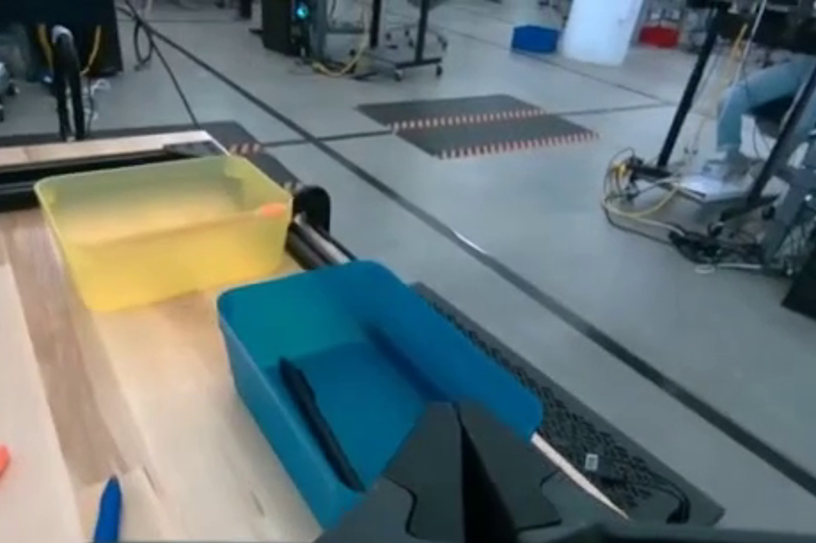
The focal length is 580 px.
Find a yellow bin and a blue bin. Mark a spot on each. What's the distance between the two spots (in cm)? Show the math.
Yellow bin: at (172, 231), depth: about 44.1 cm
Blue bin: at (533, 38), depth: about 580.0 cm
Offset across the image: about 330.9 cm
Depth offset = 580.0 - 44.1 = 535.9 cm
Straight-line distance = sqrt(offset across the image^2 + depth offset^2) = sqrt(330.9^2 + 535.9^2) = 629.8 cm
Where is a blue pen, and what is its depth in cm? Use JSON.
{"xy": [110, 506], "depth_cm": 30.2}
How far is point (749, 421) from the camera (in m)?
1.66
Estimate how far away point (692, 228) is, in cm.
274.1
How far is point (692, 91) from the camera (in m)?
2.96
